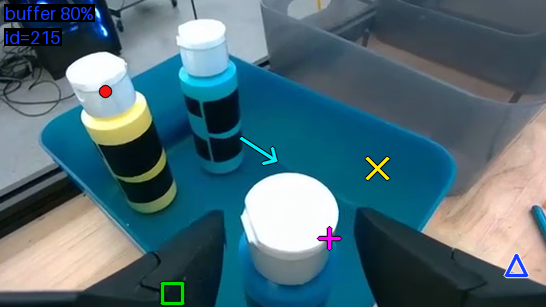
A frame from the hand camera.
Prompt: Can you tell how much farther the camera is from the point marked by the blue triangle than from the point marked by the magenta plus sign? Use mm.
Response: 99 mm

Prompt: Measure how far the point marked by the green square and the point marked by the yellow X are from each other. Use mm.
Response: 151 mm

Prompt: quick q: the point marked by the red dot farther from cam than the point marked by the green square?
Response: yes

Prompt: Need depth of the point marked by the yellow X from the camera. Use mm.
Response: 189 mm

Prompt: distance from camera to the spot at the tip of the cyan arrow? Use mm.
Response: 241 mm

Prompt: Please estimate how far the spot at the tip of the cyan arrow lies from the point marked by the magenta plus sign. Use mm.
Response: 157 mm

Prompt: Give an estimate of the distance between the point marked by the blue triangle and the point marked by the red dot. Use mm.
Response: 233 mm

